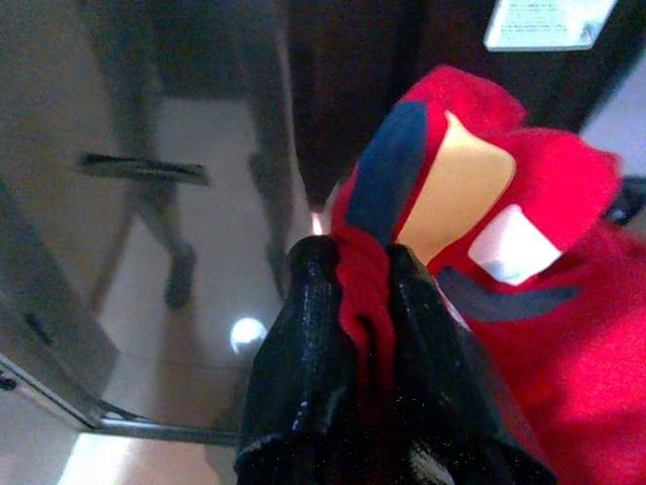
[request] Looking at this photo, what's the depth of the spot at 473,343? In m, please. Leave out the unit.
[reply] 0.062
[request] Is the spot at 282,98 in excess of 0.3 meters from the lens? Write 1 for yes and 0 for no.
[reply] 0
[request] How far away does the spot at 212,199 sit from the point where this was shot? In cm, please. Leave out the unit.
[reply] 29.2
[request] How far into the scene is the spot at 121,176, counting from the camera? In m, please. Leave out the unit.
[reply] 0.281
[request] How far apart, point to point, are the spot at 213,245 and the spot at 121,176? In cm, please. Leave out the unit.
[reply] 8.6
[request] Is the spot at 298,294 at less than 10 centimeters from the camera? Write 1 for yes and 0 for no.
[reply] 1
